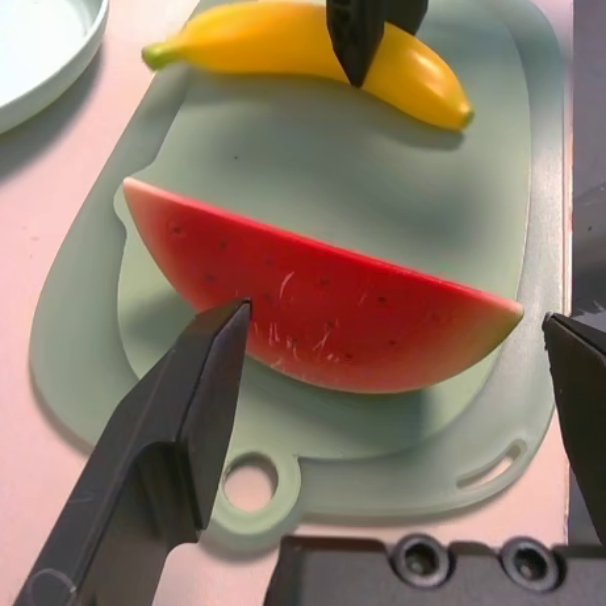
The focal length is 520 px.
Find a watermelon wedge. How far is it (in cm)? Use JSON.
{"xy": [345, 320], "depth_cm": 14.7}
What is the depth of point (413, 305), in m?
0.134
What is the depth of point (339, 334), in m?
0.150
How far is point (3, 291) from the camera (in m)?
0.217
